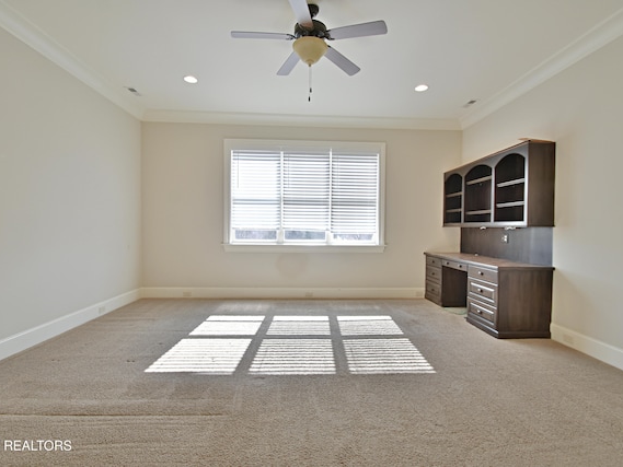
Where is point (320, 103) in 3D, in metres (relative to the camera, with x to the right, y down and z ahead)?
(0.13, -1.88, 4.33)

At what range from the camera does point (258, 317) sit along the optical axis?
3948mm

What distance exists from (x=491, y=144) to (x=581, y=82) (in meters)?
1.43

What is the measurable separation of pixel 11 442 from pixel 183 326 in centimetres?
193

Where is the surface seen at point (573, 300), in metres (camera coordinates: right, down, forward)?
(2.64, 0.67, 2.93)

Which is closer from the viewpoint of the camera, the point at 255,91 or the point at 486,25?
the point at 486,25

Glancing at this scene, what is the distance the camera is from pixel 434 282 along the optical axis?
4734 mm

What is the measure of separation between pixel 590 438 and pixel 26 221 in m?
4.66

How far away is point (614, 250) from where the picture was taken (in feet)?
8.28

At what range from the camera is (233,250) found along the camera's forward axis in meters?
4.98

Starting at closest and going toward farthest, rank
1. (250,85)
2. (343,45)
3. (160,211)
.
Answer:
(343,45) → (250,85) → (160,211)

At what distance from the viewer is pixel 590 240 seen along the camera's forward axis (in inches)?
108

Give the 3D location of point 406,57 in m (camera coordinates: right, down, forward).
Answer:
(1.00, -1.84, 3.09)

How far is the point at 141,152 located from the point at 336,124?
3.19 metres

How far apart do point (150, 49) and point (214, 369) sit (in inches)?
124

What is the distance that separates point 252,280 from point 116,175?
2.47 meters

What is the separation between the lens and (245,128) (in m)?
4.99

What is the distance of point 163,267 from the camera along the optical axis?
499 cm

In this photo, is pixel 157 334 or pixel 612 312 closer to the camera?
pixel 612 312

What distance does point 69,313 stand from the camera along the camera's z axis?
11.5 feet

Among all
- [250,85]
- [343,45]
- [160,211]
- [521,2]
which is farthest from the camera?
[160,211]

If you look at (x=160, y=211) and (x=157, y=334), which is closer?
(x=157, y=334)

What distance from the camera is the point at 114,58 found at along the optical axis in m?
3.31
